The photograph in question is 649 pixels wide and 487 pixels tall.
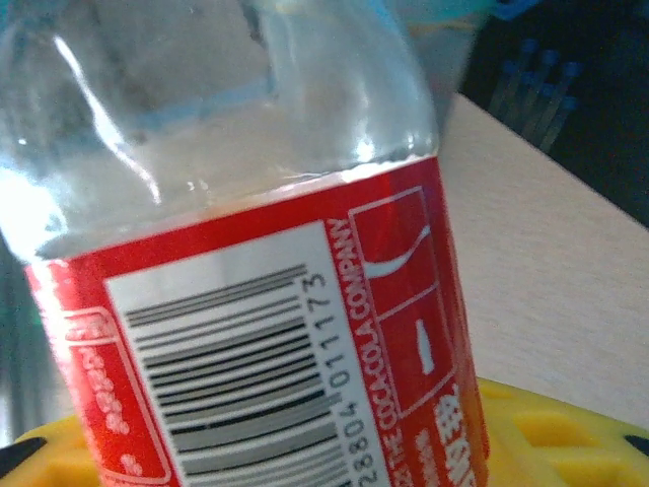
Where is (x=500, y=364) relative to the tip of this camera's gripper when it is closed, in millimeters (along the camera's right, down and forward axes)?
(178, 86, 313)

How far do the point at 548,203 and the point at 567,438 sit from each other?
54.8cm

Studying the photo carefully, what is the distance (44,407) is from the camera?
1.281 feet

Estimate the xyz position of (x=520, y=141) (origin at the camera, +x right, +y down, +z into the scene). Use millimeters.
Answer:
(305, -166, 617)

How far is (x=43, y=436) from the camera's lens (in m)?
0.063

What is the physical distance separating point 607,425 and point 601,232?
1.766 ft

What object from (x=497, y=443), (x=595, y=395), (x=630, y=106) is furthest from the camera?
(x=630, y=106)

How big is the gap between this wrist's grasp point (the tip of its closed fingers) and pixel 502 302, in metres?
0.408

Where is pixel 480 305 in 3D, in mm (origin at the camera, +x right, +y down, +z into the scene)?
(174, 66, 447)

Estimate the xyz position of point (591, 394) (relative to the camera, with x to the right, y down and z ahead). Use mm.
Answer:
(261, 144, 385)

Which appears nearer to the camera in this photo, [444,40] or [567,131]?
[444,40]

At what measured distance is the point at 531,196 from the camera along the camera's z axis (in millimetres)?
546

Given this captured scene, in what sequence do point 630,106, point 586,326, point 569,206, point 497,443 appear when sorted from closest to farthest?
point 497,443 → point 586,326 → point 630,106 → point 569,206

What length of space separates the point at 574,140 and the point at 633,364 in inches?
12.12

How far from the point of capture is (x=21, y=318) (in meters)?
0.455

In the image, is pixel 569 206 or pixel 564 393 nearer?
pixel 564 393

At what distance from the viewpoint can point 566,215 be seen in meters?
0.524

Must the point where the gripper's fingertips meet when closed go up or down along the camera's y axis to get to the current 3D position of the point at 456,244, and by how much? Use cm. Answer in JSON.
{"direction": "up", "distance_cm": 3.9}

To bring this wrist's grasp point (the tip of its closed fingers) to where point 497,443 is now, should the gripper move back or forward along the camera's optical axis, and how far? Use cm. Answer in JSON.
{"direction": "back", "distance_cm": 3.2}

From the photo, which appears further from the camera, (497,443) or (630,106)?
(630,106)

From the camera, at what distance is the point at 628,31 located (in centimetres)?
44.3

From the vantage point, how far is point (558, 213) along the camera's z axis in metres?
0.527

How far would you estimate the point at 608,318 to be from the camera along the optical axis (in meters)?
0.433

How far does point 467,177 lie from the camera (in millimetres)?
574

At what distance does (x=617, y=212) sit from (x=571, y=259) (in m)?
0.116

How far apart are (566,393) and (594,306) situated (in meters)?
0.116
